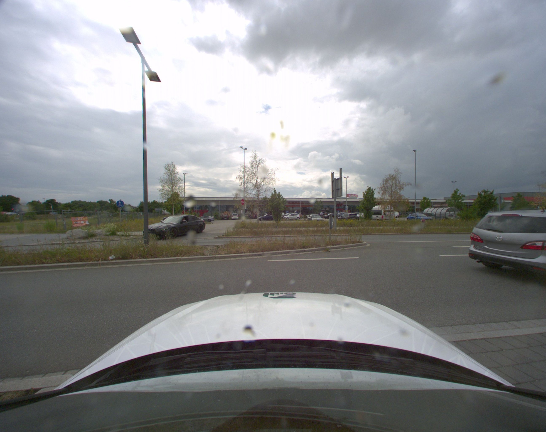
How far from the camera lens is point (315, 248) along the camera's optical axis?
7960 mm

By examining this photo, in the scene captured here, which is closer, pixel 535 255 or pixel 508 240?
pixel 535 255

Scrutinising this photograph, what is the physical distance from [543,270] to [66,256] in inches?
483

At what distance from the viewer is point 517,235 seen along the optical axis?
14.4 ft

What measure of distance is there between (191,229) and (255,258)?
359 inches

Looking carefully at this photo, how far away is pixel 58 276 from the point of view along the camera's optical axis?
5.16 metres

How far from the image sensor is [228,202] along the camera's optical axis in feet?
214

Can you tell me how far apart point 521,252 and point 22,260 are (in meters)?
12.8

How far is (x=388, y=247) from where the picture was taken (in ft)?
28.1

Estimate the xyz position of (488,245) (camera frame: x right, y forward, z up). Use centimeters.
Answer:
(513, 496, -72)

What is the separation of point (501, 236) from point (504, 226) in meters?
1.07

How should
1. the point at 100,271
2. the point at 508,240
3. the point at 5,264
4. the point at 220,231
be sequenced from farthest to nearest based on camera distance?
the point at 220,231 > the point at 5,264 > the point at 100,271 > the point at 508,240

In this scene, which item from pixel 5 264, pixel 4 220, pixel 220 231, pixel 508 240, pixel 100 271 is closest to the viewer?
pixel 508 240

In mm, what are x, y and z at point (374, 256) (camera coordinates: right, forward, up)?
(3313, 6905, -1390)

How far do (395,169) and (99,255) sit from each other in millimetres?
25512

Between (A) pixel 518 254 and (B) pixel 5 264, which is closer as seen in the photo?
(A) pixel 518 254

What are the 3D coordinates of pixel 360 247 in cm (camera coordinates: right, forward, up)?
(354, 863, -136)

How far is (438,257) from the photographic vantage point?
22.1 ft

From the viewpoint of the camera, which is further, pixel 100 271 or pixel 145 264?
pixel 145 264

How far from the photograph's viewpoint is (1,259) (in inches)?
242

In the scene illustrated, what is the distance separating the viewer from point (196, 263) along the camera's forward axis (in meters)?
6.11

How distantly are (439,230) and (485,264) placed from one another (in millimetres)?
11816

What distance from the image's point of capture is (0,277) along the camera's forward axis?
506 cm
